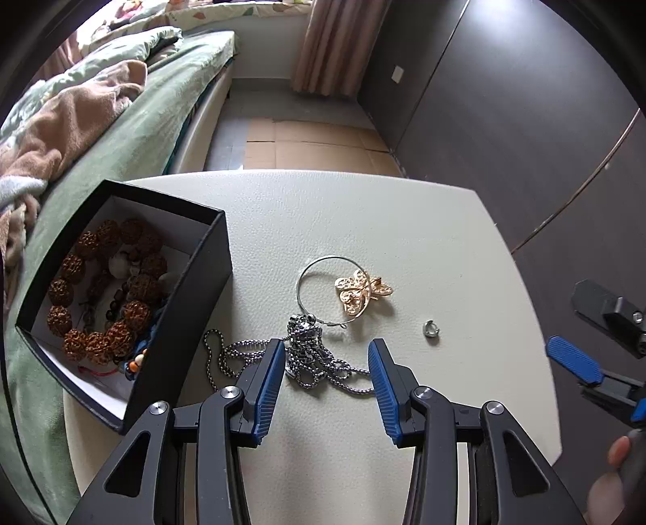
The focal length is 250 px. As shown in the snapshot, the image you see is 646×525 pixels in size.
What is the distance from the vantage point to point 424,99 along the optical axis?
0.762 m

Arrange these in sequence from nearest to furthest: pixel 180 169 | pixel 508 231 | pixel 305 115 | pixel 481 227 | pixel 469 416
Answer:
pixel 469 416
pixel 481 227
pixel 180 169
pixel 508 231
pixel 305 115

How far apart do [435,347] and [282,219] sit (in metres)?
0.154

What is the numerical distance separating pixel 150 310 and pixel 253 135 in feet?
3.557

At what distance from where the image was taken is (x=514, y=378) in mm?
166

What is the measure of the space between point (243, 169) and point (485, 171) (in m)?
0.829

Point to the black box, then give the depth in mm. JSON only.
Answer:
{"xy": [190, 307], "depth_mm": 108}

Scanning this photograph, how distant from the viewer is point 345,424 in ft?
0.434

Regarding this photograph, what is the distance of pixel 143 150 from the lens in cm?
24.1

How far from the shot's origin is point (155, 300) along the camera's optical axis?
0.400ft

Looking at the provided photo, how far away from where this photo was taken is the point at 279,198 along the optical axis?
0.661 ft

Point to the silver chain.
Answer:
(311, 360)

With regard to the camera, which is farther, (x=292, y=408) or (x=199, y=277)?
(x=292, y=408)

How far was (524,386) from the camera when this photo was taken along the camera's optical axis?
163mm

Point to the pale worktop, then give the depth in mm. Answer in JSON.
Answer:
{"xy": [363, 210], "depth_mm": 215}

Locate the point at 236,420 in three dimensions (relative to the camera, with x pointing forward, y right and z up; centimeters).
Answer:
(6.7, -2.8, -4.5)

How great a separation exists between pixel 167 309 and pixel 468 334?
20.7 cm

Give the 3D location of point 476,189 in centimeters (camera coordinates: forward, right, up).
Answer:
(63.0, 46.8, 28.3)

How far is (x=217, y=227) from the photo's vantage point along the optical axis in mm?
110

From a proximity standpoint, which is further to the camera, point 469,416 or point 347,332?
point 347,332
